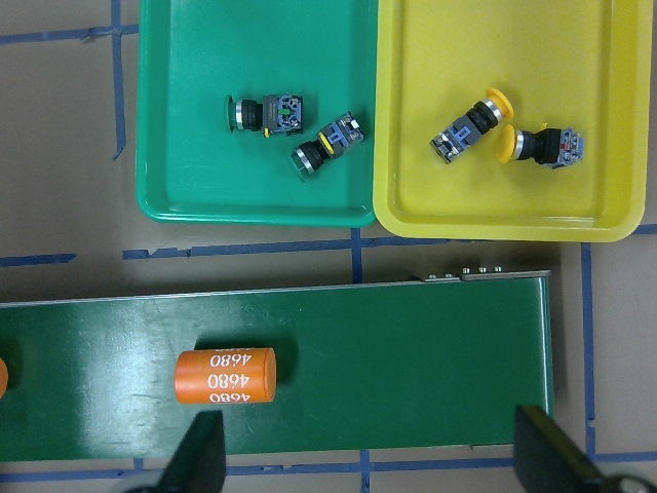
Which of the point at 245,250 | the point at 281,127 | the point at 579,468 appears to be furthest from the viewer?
the point at 245,250

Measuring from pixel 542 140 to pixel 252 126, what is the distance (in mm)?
285

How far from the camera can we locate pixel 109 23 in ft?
1.653

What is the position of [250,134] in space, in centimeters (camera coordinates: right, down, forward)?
(-8.4, -11.8, 50.1)

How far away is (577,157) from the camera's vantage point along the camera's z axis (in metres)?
0.463

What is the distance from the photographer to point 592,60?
486 mm

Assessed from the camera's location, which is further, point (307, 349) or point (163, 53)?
point (163, 53)

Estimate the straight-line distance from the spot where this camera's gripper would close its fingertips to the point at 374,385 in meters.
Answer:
0.284

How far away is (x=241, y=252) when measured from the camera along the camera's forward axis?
0.507m

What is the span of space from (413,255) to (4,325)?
1.315ft

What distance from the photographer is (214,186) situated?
1.652 ft

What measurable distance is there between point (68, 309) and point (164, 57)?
0.271 m

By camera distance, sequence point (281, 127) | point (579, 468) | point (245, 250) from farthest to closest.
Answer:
point (245, 250)
point (281, 127)
point (579, 468)

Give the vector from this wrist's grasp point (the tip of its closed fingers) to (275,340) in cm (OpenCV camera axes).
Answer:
(-6.2, 2.9, 27.8)

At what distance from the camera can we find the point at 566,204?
492mm

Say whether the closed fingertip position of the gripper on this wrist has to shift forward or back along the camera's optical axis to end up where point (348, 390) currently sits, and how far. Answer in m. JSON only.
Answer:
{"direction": "forward", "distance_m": 0.275}

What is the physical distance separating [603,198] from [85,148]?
544 millimetres

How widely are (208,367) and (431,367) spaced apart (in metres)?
0.198

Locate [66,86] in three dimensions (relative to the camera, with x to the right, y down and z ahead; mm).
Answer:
(-282, -171, 508)

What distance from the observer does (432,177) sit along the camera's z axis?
1.630 feet

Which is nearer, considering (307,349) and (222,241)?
(307,349)

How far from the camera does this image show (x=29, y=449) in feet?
1.467

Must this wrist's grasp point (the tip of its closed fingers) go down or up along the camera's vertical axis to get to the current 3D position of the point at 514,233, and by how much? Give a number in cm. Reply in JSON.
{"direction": "up", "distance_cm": 7.0}

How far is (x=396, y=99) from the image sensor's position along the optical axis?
0.486 metres

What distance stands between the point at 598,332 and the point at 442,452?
20.5cm

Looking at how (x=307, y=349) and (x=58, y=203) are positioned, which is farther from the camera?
(x=58, y=203)

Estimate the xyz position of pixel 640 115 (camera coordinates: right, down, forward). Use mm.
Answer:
(298, -126, 458)
